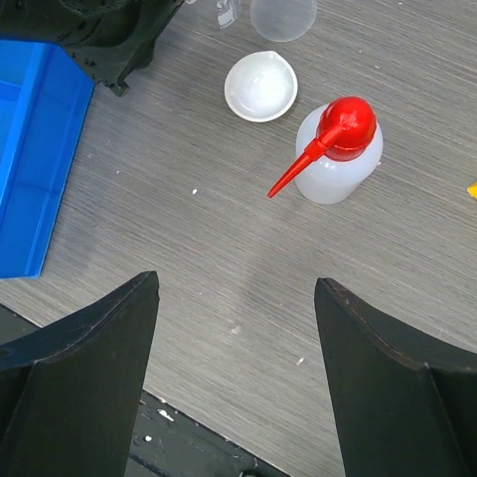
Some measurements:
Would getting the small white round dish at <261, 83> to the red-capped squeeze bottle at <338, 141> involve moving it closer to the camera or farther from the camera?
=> closer
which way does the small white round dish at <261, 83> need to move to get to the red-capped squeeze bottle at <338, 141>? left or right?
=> right
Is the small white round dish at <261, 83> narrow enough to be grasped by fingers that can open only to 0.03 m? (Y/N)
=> N
